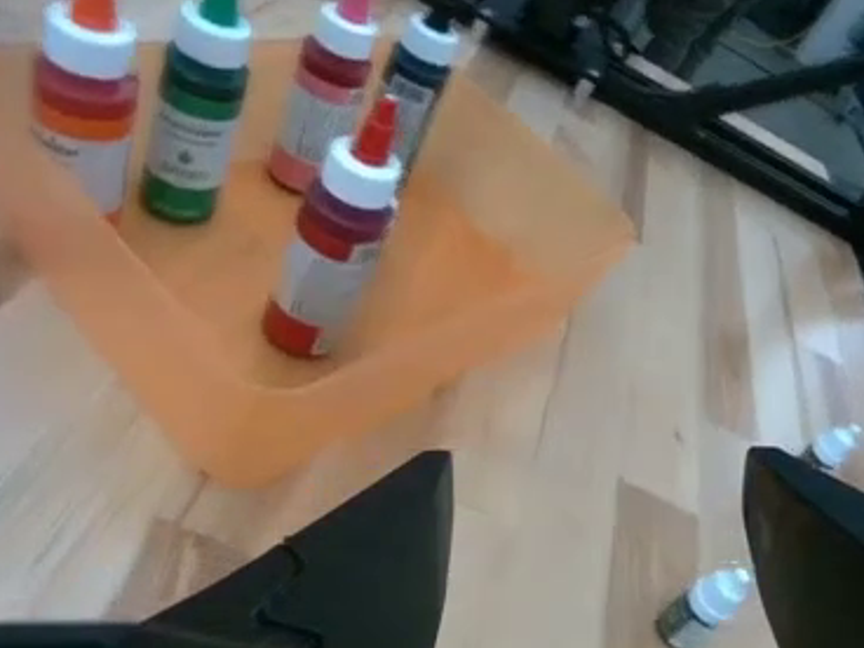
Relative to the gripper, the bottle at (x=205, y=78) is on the left.
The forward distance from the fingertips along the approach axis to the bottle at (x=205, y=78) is 227 mm.
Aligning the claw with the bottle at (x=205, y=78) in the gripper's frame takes 144 mm to the left and 56 mm up.
